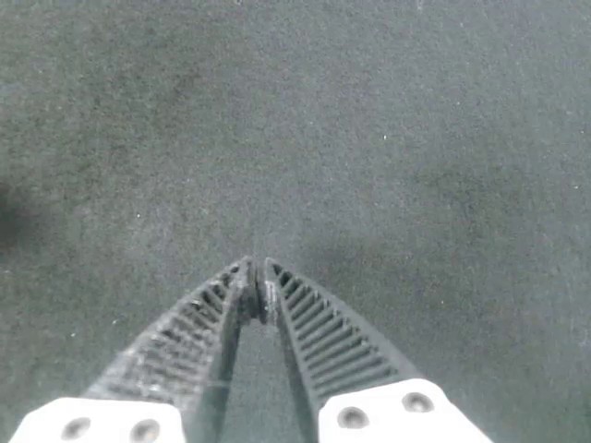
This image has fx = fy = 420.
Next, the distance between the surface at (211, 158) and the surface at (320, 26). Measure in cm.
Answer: Best guess: 9.3 centimeters.
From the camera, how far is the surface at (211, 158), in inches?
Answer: The surface at (211, 158) sits about 7.4 inches away.
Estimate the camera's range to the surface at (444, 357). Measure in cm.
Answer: I'd estimate 17.3 centimeters.
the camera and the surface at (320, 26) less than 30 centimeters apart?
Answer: yes
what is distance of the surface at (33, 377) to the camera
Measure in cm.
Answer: The depth is 15.4 centimeters.
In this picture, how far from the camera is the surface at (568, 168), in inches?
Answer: The camera is 8.2 inches from the surface at (568, 168).
